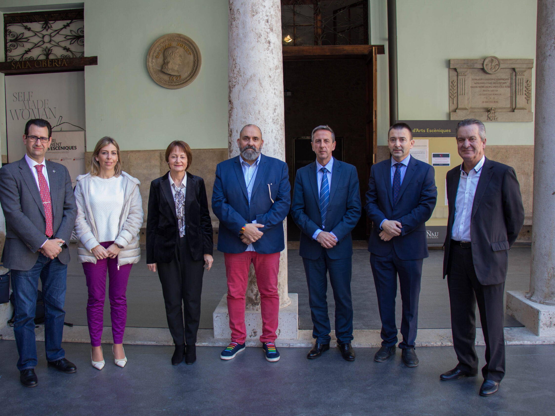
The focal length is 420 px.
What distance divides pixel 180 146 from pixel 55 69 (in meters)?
6.92

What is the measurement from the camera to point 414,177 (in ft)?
10.1

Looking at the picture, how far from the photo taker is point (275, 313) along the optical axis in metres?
3.28

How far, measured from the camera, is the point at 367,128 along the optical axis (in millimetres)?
8392

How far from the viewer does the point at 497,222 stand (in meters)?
2.69

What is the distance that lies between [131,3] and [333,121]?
8.00 m

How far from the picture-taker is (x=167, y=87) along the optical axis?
8121mm

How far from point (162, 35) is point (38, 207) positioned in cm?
615

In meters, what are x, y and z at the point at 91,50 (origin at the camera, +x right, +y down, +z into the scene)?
(-3.67, -3.11, 8.21)

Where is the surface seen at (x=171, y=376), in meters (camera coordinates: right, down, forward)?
(-0.75, 1.20, 2.97)

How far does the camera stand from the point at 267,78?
11.6ft

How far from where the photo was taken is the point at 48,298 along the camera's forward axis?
303cm

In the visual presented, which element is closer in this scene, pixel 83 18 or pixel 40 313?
pixel 40 313

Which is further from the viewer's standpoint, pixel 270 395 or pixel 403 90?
pixel 403 90

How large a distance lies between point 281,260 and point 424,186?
1324 millimetres

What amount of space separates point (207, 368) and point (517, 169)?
7.20 m

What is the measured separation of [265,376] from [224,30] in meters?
6.88

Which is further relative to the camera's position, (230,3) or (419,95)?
(419,95)

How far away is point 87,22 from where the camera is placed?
8.19 metres

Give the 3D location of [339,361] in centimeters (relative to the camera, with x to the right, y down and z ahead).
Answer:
(46, 115, 316)

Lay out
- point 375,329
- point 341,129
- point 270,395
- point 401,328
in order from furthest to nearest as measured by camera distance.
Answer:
1. point 341,129
2. point 375,329
3. point 401,328
4. point 270,395

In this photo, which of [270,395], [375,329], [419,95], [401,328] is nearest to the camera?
[270,395]

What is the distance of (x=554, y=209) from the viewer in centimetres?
359
